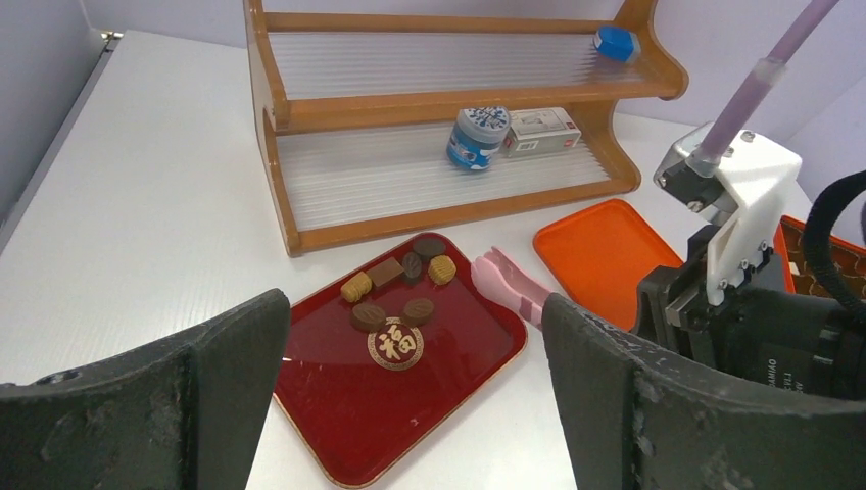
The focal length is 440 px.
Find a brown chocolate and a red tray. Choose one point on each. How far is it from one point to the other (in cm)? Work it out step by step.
Brown chocolate: at (368, 315), depth ~ 43.1 cm
Red tray: at (362, 408), depth ~ 39.3 cm
Difference in the image plane ~ 7.7 cm
Depth difference = 43.1 - 39.3 = 3.8 cm
Straight-line distance = sqrt(difference in the image plane**2 + depth difference**2) = sqrt(7.7**2 + 3.8**2) = 8.6 cm
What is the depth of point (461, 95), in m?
0.432
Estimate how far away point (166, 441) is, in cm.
8.1
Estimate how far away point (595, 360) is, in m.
0.101
